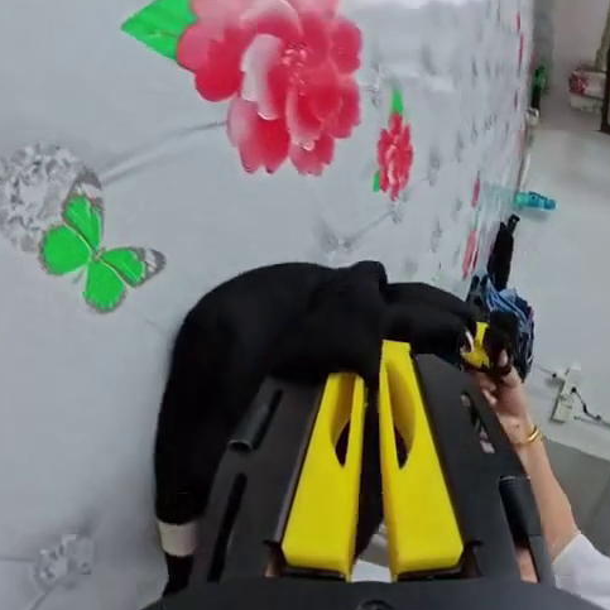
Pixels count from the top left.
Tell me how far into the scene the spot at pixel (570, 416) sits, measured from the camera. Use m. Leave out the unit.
1.237
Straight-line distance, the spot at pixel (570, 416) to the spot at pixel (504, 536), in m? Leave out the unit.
1.695
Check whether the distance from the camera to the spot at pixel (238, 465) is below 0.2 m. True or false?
true
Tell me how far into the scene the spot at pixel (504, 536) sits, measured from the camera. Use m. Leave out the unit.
0.053
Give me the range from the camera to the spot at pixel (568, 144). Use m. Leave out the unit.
1.237
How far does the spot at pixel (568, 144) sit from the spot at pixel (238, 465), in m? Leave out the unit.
1.828
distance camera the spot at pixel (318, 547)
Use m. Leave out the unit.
0.059
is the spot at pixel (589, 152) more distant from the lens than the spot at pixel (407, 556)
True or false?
true
